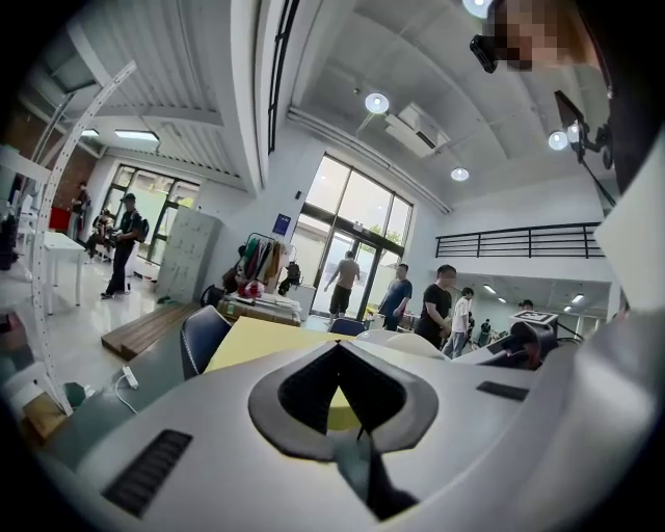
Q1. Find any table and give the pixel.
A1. (260, 343)

